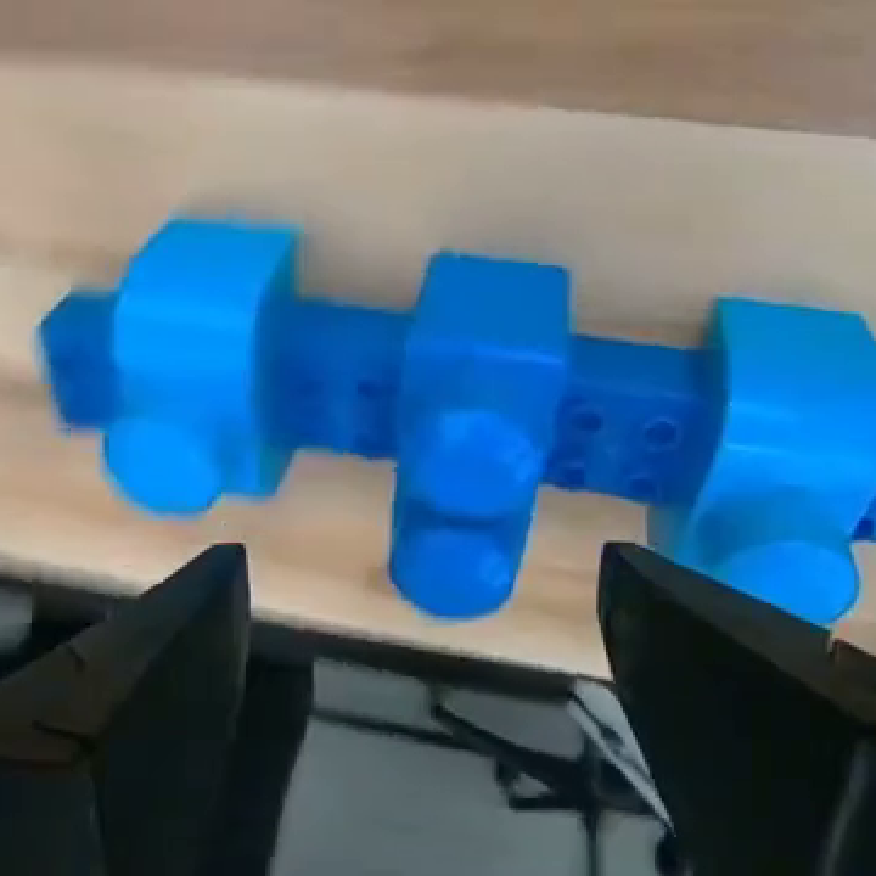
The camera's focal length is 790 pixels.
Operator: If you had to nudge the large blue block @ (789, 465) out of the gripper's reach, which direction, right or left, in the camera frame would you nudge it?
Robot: right
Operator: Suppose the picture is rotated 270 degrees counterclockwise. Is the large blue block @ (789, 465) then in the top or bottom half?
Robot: bottom
